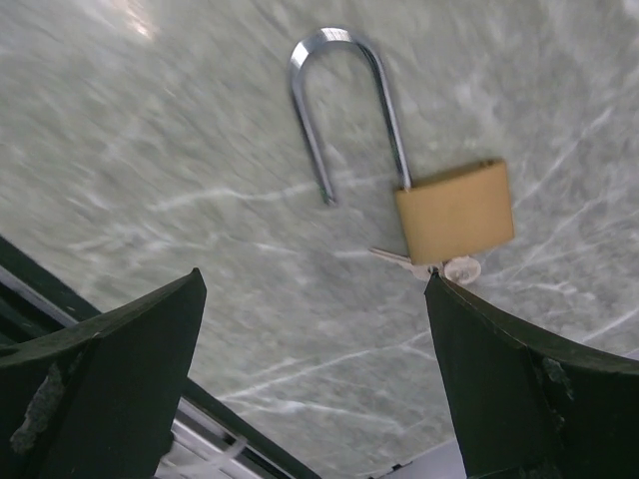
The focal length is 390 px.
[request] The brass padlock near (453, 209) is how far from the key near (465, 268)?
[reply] The segment joining the key near (465, 268) and the brass padlock near (453, 209) has a length of 41 mm.
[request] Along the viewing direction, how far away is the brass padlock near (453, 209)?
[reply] The depth of the brass padlock near (453, 209) is 202 mm.
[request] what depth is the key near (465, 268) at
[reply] The key near (465, 268) is at a depth of 223 mm.
